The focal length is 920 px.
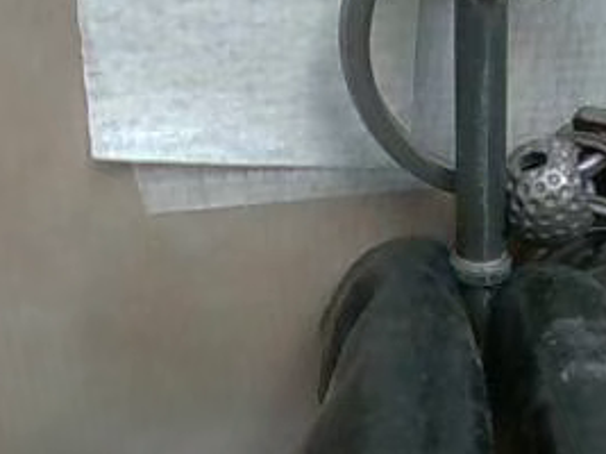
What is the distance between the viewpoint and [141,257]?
0.11 metres

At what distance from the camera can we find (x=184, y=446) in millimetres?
116

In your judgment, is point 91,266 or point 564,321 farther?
point 91,266

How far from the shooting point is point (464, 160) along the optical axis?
0.10 meters

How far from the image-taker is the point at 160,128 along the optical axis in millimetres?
100

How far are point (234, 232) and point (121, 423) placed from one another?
2.8 cm

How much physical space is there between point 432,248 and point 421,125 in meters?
0.01

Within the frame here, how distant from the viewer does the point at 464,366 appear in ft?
0.25

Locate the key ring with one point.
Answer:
(511, 19)

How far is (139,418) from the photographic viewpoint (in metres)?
0.11

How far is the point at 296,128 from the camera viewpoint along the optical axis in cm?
10.2

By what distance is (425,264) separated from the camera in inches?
3.92

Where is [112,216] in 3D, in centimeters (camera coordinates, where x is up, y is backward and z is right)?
(0.1, -10.4, -2.1)

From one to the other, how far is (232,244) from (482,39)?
36 millimetres

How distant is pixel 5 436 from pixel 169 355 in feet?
0.07

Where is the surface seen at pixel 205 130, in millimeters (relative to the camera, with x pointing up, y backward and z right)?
(10, -101, -11)

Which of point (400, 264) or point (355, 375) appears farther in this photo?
point (400, 264)
